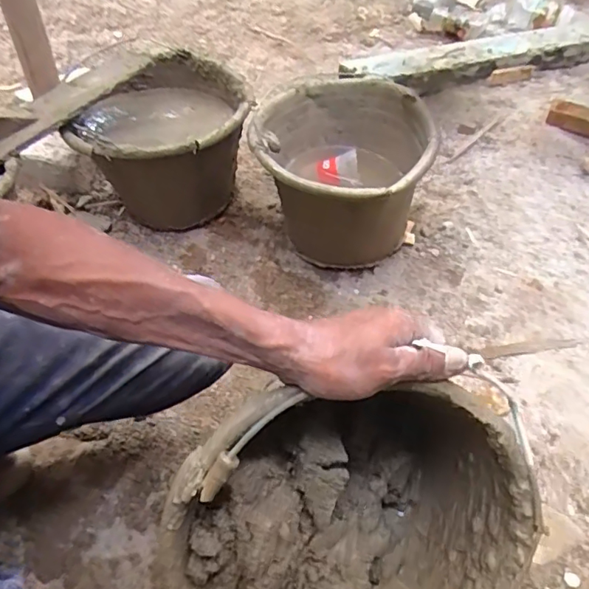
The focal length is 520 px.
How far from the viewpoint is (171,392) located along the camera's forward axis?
1.716ft

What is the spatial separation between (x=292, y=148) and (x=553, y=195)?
1.710ft

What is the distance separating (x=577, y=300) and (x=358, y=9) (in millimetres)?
1186

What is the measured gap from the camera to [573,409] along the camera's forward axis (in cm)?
71.3

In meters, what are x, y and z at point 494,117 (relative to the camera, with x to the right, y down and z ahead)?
(0.435, -0.383, 1.139)

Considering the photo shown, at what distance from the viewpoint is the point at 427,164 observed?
73.6 centimetres

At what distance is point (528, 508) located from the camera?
41.5 centimetres

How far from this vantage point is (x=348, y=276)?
88.2 centimetres

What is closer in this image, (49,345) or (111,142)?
(49,345)

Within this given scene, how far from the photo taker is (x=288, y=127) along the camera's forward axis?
92.9 cm

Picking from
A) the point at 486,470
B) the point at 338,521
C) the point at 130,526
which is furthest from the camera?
the point at 130,526

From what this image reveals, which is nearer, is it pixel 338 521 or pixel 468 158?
pixel 338 521

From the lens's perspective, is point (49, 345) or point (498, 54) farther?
point (498, 54)

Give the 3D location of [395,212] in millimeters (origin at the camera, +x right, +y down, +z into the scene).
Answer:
(147, -118, 760)

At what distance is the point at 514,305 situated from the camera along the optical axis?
0.838m

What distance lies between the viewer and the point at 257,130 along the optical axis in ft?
2.609

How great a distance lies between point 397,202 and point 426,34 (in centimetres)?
99.8

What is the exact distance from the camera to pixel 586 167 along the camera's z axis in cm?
107.4

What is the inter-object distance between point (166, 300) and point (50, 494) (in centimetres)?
42.8

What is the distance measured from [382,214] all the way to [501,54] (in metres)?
0.747

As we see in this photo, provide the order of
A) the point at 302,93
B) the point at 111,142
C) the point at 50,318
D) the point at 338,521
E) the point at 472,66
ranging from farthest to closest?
the point at 472,66 > the point at 302,93 > the point at 111,142 > the point at 338,521 > the point at 50,318

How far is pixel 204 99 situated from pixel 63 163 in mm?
299

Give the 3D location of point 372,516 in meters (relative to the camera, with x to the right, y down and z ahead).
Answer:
(0.076, 0.217, 0.514)
